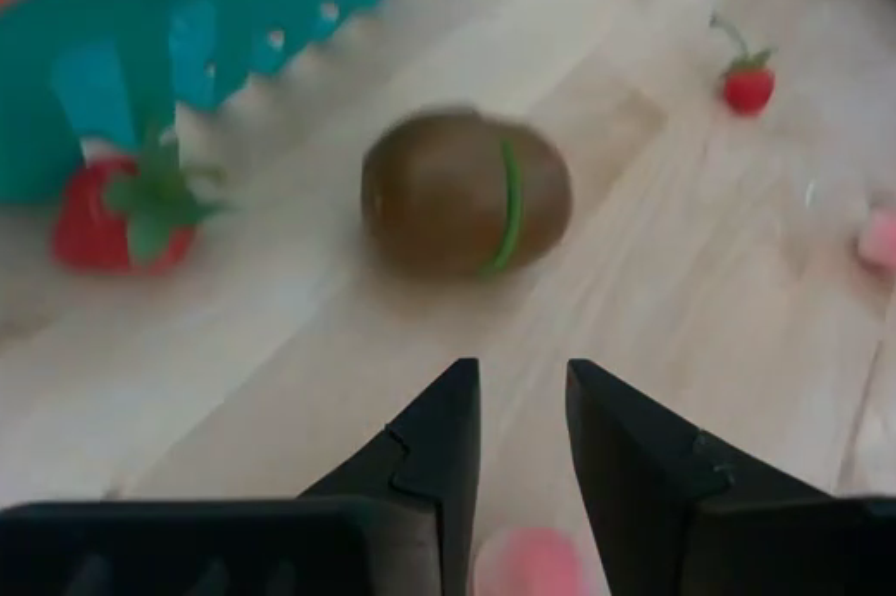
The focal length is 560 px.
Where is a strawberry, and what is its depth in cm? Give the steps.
Pixel: (133, 214)
Opposite edges: (94, 270), (176, 147)
Apparent size = √((176 − 94)² + (270 − 147)²) = 148 px
Physical size ≈ 3.9 cm
Distance = focal length × physical size / apparent size = 560 × 3.9 / 148 = 14.8 cm
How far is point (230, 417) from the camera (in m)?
0.153
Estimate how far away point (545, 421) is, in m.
0.184
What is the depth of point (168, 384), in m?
0.151
